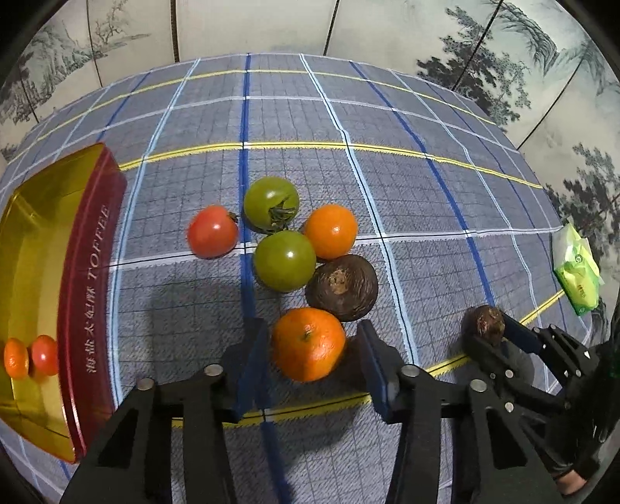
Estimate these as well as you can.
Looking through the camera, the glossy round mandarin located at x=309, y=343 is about 4.3 inches away.
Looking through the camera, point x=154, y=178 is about 6.7 inches away.
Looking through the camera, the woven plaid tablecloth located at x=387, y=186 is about 8.2 inches away.
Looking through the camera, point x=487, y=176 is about 10.5 inches away.
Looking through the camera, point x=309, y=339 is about 4.3 inches away.
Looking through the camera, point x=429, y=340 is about 6.0 inches away.
